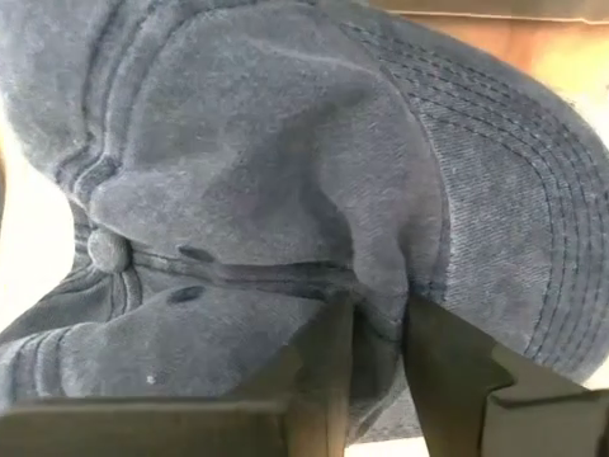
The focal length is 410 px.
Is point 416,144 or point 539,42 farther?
point 539,42

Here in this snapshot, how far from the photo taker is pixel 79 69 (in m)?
0.121

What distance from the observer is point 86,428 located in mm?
36

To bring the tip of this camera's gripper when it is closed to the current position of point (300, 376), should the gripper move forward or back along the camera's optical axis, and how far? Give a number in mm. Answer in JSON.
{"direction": "back", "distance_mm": 46}

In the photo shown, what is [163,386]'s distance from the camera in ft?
0.374

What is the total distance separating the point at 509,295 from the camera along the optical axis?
0.108 m

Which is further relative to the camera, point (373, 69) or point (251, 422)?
point (373, 69)

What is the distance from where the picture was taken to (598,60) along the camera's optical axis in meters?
0.163

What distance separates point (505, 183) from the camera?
0.106 metres

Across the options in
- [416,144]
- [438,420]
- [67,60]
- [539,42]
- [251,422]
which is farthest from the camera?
[539,42]

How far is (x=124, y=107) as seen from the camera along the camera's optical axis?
118 mm

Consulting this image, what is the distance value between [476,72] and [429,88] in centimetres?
1.3

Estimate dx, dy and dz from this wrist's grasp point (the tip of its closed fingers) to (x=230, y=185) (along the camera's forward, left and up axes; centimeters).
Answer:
(0.3, 3.7, 3.2)

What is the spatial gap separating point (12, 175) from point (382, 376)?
267 mm

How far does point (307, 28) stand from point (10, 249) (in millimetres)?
248

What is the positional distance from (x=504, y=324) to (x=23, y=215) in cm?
27.4

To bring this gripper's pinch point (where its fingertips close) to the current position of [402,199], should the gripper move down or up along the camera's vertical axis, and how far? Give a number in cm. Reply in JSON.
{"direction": "up", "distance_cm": 2.7}

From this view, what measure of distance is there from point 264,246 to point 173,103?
45mm

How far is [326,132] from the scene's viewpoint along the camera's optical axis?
4.06 inches

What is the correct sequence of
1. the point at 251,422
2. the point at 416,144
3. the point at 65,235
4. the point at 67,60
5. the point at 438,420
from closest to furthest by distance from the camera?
1. the point at 251,422
2. the point at 438,420
3. the point at 416,144
4. the point at 67,60
5. the point at 65,235

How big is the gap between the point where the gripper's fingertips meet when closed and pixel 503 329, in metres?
0.038

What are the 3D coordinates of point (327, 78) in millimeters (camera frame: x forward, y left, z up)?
(100, -6, 36)

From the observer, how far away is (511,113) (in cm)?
10.6

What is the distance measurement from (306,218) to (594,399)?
0.274ft

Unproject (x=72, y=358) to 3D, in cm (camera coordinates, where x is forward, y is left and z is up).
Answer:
(12.4, 6.7, -3.8)

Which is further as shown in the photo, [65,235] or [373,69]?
[65,235]

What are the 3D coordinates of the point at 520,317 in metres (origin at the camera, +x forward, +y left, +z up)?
(0.110, -0.060, -0.025)
